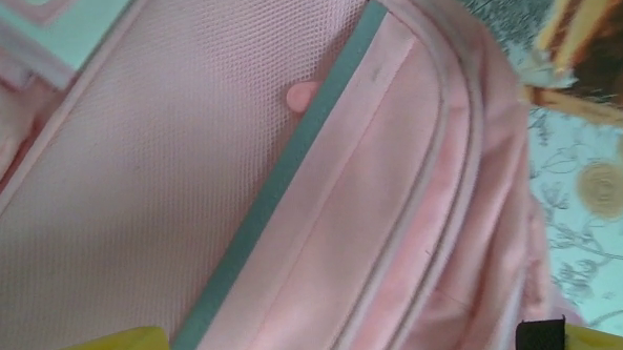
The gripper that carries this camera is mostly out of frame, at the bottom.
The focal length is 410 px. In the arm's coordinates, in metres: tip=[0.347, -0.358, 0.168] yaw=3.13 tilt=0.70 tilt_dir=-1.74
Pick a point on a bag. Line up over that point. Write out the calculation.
Bag: pixel (315, 255)
Going straight down, the gripper lands at: (321, 320)
Gap right in the image ≈ -0.002 m
Gap up in the image ≈ 0.027 m
Image right, in the arm's axes = (cos(yaw), sin(yaw)) = (cos(3.13), sin(3.13)) = (-1.000, 0.012)
Image up, in the arm's axes = (-sin(yaw), cos(yaw)) = (-0.012, -1.000)
Move = gap right · image right + gap up · image up = -0.002 · (-1.000, 0.012) + 0.027 · (-0.012, -1.000) = (0.002, -0.027) m
New position = tip + move = (0.347, -0.358) + (0.002, -0.027) = (0.349, -0.385) m
Distance to move = √(0.002² + (-0.027)²) = 0.027 m
Lined up already (within 0.02 m)? 0.027 ≥ 0.02, so no
